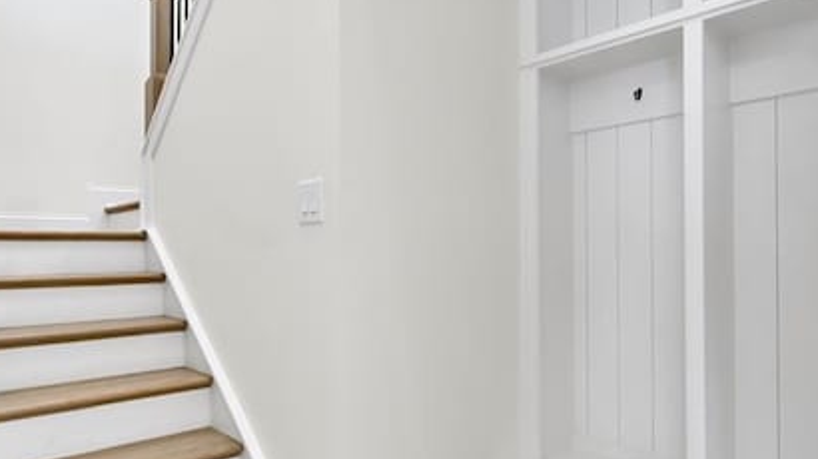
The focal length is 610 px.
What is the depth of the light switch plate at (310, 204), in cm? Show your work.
Opposite edges: (310, 178), (310, 225)
True span ≈ 12.4 cm
Span in the image = 225 − 178 = 47 px
Depth = focal length × true span / span in the image = 610 × 12.4 / 47 = 160.9 cm
